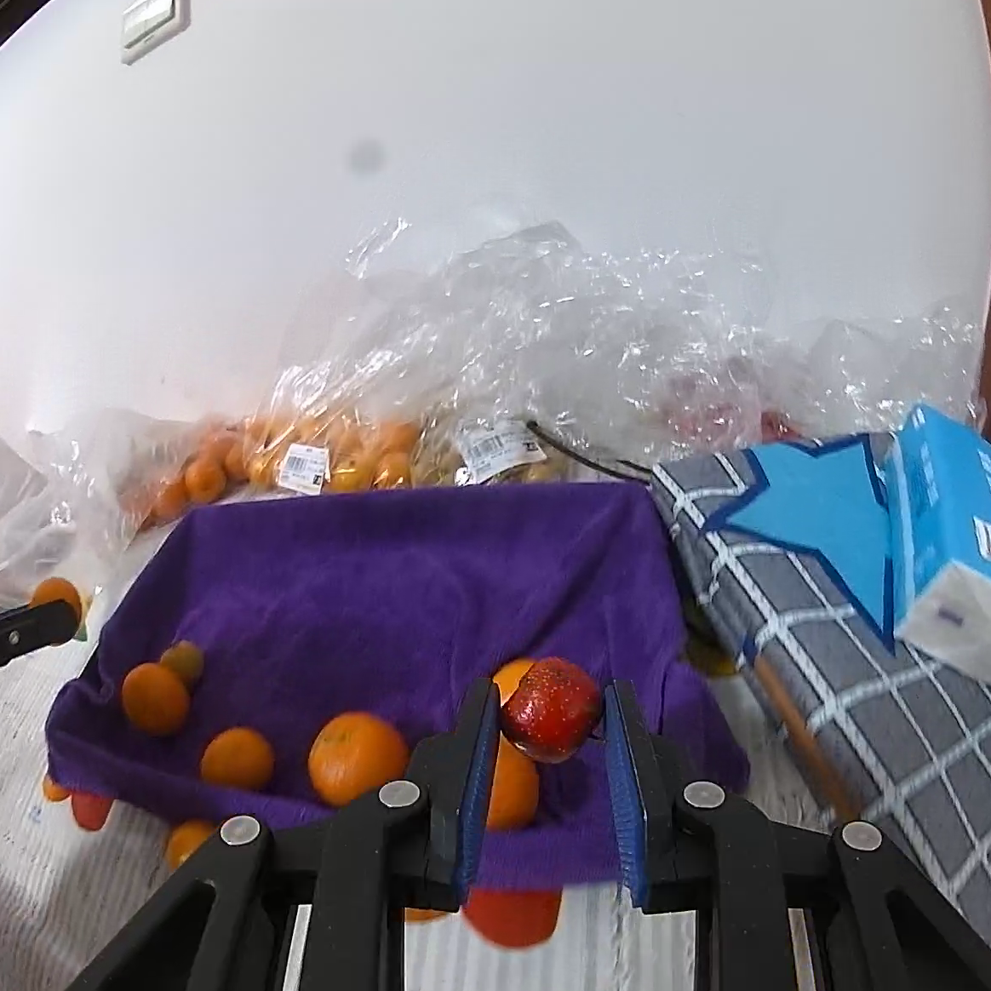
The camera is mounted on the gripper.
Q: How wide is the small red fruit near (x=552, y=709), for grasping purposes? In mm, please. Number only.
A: 20
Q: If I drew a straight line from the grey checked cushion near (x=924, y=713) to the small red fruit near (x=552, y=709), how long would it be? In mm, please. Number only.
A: 168
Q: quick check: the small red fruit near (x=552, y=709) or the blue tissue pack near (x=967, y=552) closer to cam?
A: small red fruit
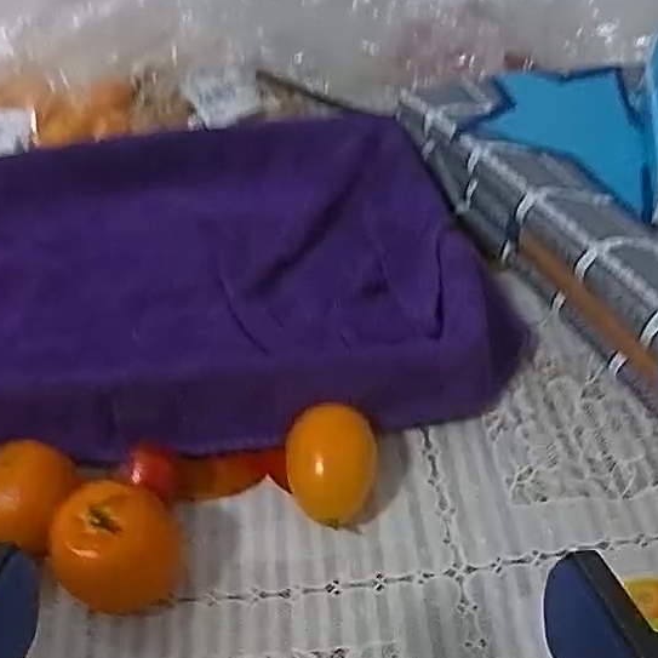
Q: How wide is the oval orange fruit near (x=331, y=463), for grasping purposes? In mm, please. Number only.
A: 31
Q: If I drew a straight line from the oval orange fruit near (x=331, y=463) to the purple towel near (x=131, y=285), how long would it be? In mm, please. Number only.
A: 158
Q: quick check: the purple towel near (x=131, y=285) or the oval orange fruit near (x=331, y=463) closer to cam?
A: oval orange fruit
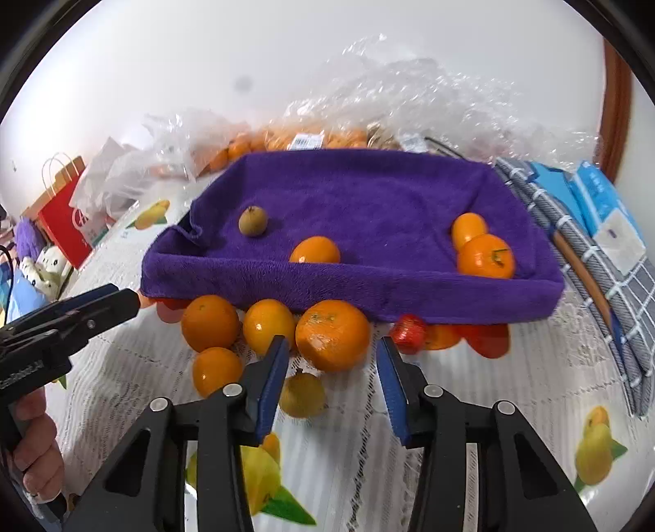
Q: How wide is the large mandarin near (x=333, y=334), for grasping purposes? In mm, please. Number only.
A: 42
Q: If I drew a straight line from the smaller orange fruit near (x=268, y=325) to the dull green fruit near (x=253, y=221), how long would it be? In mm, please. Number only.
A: 112
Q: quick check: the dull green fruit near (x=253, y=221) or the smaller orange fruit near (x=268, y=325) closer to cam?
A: smaller orange fruit
